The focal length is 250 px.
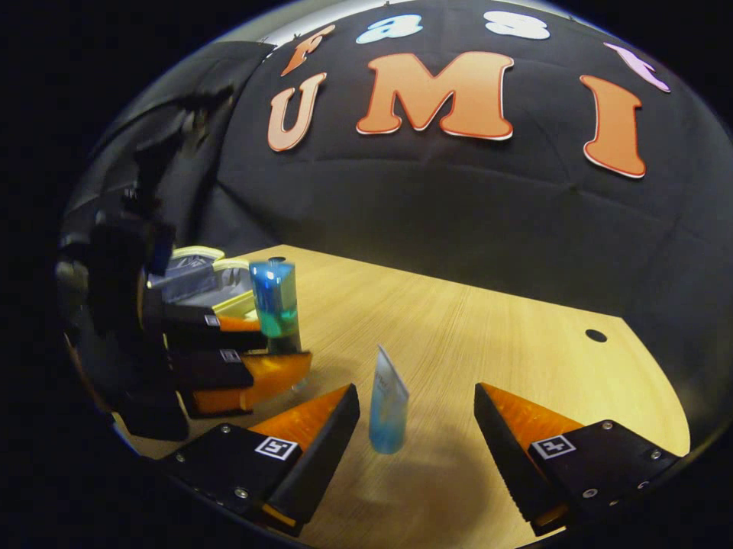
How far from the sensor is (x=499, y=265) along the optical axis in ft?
1.611

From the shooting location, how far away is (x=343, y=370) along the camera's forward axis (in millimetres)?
294

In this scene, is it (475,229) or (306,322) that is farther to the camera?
(475,229)

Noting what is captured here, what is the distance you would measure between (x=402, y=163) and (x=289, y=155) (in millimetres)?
383

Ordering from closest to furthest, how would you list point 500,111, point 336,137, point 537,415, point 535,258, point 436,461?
point 537,415 → point 436,461 → point 500,111 → point 535,258 → point 336,137

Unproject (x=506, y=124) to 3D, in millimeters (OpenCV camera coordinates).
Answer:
(251, -344, 332)

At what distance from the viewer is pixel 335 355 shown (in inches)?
12.78

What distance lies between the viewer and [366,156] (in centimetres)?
53.1

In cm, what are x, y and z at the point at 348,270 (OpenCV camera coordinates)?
(-4.8, -1.3, 65.0)

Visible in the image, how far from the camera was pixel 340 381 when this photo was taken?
27.3 cm

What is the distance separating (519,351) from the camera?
307 millimetres

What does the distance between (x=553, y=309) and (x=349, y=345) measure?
1.482 feet

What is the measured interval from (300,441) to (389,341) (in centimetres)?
28.4

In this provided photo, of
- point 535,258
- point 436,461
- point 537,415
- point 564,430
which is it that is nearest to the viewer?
point 564,430

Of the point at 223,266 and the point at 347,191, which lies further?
the point at 347,191

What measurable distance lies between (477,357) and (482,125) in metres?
0.488

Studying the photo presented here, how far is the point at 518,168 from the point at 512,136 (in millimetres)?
79

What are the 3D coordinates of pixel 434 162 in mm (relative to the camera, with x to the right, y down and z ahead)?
(133, -275, 454)

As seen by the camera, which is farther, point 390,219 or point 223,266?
point 390,219

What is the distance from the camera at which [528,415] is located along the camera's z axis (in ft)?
0.265

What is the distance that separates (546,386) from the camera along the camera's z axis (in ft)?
0.739

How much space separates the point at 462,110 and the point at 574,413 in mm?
621

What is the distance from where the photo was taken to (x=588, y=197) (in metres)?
0.305
